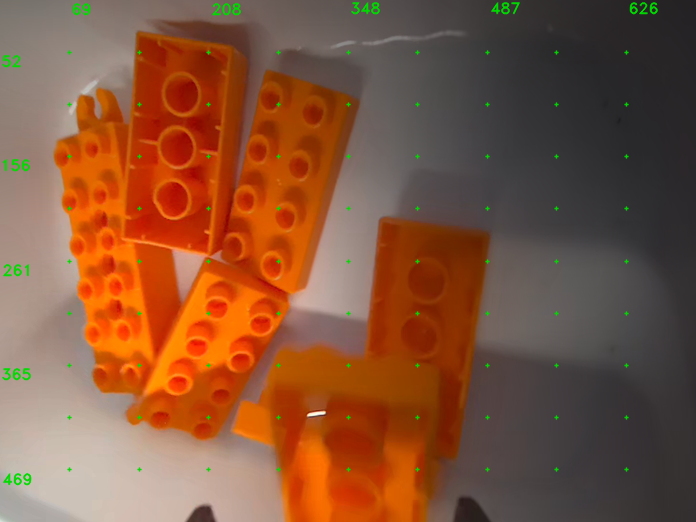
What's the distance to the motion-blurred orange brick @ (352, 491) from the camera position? The motion-blurred orange brick @ (352, 491) has a depth from the camera of 0.121m.
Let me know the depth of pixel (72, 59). From the viewpoint of this photo, pixel (72, 59) is 0.183m away.
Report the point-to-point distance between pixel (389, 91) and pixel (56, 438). Taking depth into account, pixel (389, 91) and pixel (56, 438) are 0.167m apart.
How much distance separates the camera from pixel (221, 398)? The distance from the camera to pixel (221, 398) comes out to 0.173m.
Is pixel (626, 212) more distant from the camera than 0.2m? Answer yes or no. no
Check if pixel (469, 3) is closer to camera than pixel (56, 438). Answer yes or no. yes
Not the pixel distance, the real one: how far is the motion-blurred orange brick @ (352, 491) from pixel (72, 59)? The distance separating the motion-blurred orange brick @ (352, 491) and pixel (72, 59) is roughly 0.179m.
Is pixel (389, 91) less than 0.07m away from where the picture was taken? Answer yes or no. no
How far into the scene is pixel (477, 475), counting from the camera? Pixel (477, 475) appears at a camera distance of 0.152m.
